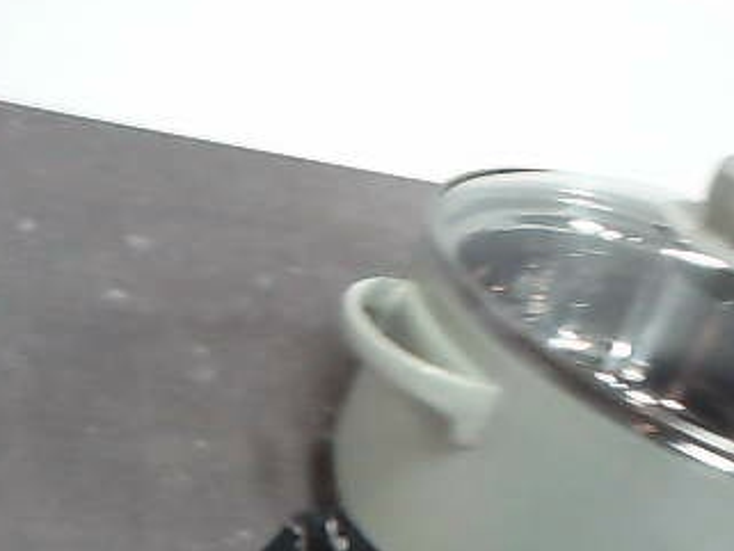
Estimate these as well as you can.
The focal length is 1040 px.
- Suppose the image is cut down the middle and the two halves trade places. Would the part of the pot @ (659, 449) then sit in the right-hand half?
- No.
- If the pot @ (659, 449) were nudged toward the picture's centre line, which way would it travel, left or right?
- Left.
